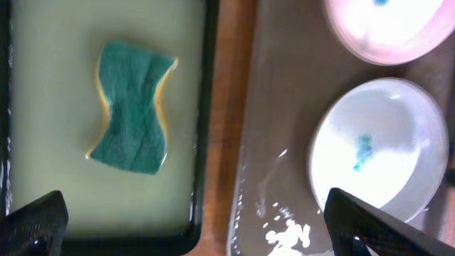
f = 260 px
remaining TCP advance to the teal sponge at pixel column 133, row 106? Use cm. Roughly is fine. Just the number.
15
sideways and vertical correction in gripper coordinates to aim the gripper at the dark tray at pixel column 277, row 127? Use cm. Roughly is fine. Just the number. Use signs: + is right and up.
(9, -8)
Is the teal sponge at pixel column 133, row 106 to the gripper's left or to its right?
left
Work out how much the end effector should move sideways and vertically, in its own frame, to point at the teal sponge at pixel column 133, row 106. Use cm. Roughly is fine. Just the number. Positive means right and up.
(-6, -3)
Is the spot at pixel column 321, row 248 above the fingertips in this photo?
no
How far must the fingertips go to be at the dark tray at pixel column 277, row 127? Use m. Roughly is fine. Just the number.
0.23
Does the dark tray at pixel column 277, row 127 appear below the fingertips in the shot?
no
